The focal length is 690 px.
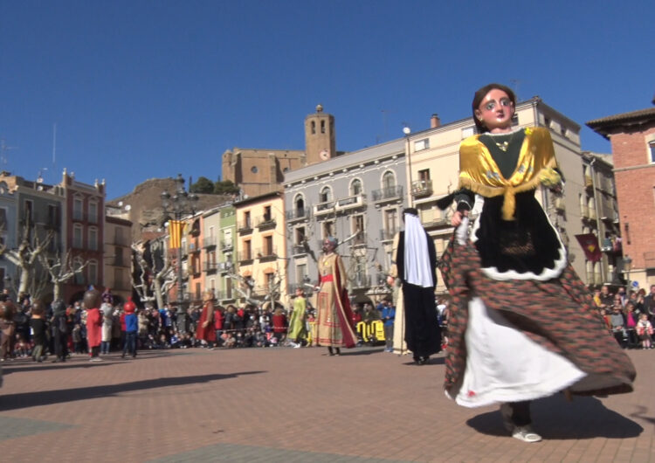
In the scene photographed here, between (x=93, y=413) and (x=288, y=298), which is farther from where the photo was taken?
(x=288, y=298)

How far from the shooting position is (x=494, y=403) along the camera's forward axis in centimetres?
433

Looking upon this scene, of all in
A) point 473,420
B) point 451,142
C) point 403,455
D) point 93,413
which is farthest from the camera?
point 451,142

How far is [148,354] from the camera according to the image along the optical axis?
19203 millimetres

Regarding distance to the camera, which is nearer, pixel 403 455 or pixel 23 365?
pixel 403 455

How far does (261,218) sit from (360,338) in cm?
3990

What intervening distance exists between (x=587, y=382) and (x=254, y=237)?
55.8 meters

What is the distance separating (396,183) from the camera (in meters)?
49.9

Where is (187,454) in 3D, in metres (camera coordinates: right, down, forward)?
(-0.87, 1.38, 4.25)

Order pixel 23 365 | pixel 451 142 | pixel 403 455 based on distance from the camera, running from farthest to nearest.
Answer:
pixel 451 142, pixel 23 365, pixel 403 455

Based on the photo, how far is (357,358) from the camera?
12664 millimetres

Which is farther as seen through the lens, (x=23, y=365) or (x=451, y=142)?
(x=451, y=142)

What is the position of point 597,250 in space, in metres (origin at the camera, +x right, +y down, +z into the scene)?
(11.46, 0.80, 29.08)

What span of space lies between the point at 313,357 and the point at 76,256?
51235mm

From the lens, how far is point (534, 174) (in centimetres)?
473

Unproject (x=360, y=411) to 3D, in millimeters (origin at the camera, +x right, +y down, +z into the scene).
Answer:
(281, 1545, 5875)

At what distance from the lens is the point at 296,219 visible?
55781mm

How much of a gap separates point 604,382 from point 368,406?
251 centimetres

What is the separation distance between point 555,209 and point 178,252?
2910 centimetres

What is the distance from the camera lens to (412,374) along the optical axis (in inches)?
359

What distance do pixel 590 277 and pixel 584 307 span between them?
47465 millimetres

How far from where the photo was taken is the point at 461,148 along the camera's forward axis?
5016 mm

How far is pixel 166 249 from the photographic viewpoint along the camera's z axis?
231ft
